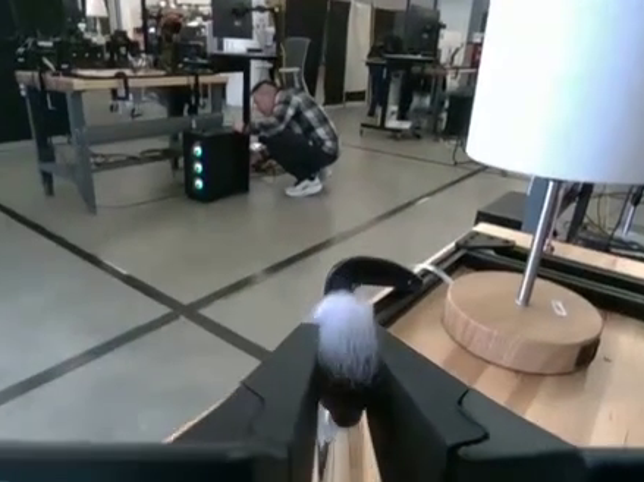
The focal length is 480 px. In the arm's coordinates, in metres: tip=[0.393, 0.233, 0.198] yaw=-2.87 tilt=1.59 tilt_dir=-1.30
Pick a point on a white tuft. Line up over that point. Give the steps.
White tuft: pixel (346, 340)
Spot straight below the gripper: (349, 351)
Offset right in the image ≈ -0.001 m
Offset up in the image ≈ -0.009 m (measured parallel to the ground, though from here the point appears above the landing spot)
Image right, in the arm's axes = (cos(yaw), sin(yaw)) = (cos(-2.87), sin(-2.87)) = (-0.963, -0.268)
Image up, in the arm's axes = (-sin(yaw), cos(yaw)) = (0.268, -0.963)
Move = offset right * image right + offset up * image up = -0.001 * (-0.963, -0.268) + (-0.009) * (0.268, -0.963) = (-0.001, 0.009) m
New position = tip + move = (0.393, 0.233) + (-0.001, 0.009) = (0.392, 0.242) m
Length of the move = sqrt((-0.001)^2 + 0.009^2) = 0.009 m
Lined up to begin with (within 0.02 m)? 0.009 < 0.02, so yes
